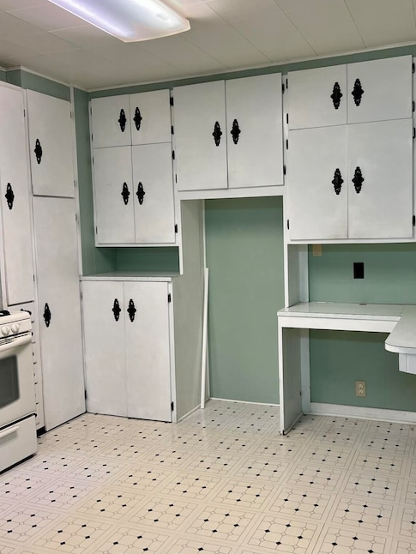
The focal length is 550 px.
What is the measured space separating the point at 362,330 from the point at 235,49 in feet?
6.72

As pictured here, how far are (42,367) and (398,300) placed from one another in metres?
2.67

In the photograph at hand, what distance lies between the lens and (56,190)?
14.1ft

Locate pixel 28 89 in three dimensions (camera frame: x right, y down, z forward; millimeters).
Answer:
(-1294, -1355, 4028)

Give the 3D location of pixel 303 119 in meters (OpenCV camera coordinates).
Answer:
(0.68, -1.12, 3.91)

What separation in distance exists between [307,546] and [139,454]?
1.49m

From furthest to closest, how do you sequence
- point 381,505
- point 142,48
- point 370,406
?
point 370,406, point 142,48, point 381,505

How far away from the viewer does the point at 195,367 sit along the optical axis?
4671 millimetres

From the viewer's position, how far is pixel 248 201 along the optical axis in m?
4.57

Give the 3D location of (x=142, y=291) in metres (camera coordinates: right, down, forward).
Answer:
(-0.51, 0.11, 4.36)

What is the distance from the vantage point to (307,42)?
3.56 m

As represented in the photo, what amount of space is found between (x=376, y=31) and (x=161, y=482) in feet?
9.99

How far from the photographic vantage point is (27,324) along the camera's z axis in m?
3.66

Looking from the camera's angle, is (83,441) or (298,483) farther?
(83,441)

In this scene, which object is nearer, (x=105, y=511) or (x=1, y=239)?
(x=105, y=511)

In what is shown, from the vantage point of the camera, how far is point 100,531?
2.83 metres

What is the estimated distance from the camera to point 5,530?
9.46 ft

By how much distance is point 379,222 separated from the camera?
3760 millimetres

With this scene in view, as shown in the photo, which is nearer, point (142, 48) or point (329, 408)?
point (142, 48)

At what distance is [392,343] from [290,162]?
5.81 ft

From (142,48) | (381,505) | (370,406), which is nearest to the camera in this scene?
(381,505)

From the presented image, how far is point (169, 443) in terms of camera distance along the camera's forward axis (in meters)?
3.93

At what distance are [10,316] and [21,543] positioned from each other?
136cm
